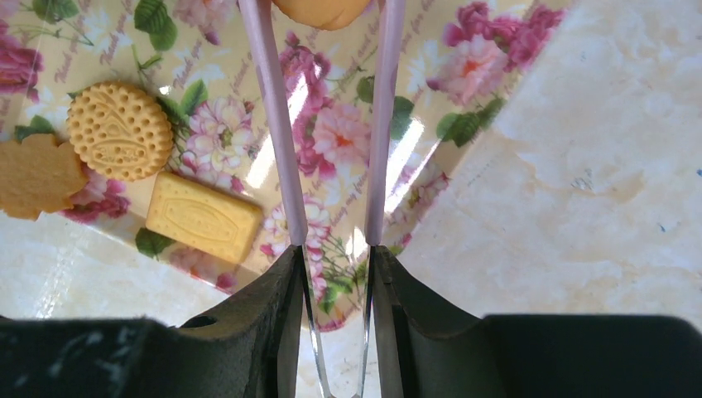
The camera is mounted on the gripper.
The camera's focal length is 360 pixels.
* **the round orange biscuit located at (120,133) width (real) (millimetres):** 49
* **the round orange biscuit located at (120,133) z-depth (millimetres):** 170
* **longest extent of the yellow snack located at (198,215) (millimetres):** 56
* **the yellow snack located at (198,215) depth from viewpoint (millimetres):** 187
